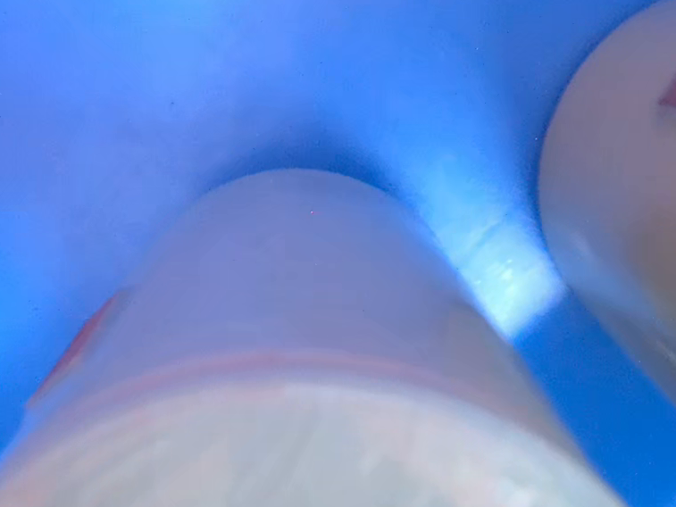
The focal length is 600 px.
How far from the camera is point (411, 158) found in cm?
14.4

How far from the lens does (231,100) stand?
0.14 meters

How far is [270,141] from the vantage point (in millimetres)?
142

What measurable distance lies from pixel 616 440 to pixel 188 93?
137 millimetres

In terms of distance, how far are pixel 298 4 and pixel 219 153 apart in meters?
0.04

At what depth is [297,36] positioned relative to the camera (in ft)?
0.44

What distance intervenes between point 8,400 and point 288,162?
10.1cm

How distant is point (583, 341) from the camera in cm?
15.9

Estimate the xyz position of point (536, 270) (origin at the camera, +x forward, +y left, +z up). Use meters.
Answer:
(0.153, -0.048, -0.003)

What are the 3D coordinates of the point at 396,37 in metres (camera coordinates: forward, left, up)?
(0.135, -0.013, 0.047)

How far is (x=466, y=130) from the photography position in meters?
0.14

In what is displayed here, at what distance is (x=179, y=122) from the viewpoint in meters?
0.14

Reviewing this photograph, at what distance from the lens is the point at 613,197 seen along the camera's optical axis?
10.6cm

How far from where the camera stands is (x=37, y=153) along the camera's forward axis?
0.468 feet

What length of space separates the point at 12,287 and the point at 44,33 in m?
0.06

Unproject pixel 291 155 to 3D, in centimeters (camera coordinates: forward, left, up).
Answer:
(14.3, 1.2, 2.3)
